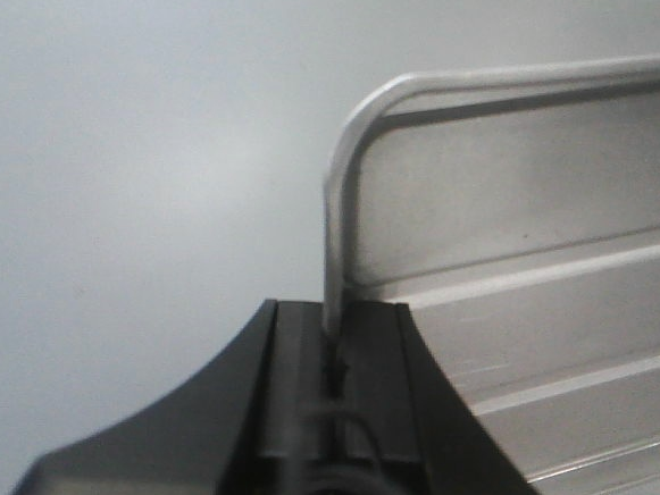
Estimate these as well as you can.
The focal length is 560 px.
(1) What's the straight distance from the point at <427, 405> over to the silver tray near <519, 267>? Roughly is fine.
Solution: 8cm
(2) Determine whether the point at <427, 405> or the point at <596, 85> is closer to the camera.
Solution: the point at <427, 405>
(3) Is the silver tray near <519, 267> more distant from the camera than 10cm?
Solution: yes
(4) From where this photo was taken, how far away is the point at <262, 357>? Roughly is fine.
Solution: 10cm
